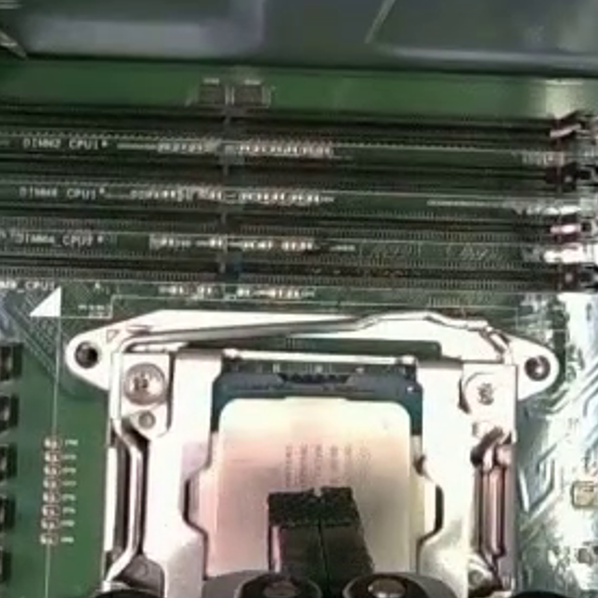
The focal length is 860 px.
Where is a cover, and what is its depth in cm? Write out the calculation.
Position in the image: (315, 352)
Opposite edges: (104, 463), (517, 449)
Apparent span = √((517 − 104)² + (463 − 449)²) = 413 px
True span ≈ 8.4 cm
Depth = focal length × true span / apparent span = 860 × 8.4 / 413 = 17.5 cm
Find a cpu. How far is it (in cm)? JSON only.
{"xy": [291, 447], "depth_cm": 17.0}
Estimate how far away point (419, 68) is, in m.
0.19
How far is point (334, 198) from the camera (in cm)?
18.2
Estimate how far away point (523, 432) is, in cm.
18.0
